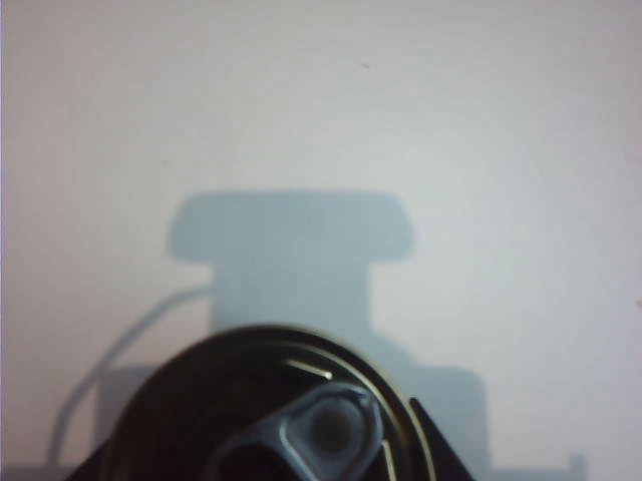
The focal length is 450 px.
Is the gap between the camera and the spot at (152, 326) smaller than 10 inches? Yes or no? Yes
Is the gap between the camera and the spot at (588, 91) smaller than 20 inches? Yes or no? Yes
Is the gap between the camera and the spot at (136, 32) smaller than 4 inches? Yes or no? No
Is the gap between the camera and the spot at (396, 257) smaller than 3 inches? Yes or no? No
